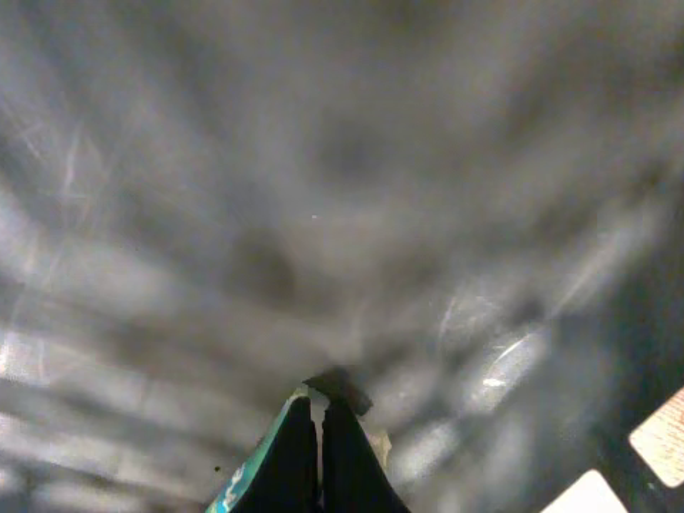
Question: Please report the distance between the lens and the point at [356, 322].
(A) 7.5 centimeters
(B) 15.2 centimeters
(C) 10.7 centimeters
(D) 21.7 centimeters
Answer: C

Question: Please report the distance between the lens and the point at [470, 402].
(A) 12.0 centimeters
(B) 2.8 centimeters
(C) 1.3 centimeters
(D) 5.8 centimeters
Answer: A

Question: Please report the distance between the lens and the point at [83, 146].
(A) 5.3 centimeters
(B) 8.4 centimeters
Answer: B

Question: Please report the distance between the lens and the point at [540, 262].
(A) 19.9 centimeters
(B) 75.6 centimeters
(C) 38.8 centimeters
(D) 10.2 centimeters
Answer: D

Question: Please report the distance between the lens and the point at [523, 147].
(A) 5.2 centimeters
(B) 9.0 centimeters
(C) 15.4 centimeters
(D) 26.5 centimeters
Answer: B

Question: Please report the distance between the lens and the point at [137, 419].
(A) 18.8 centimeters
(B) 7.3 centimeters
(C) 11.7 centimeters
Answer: C

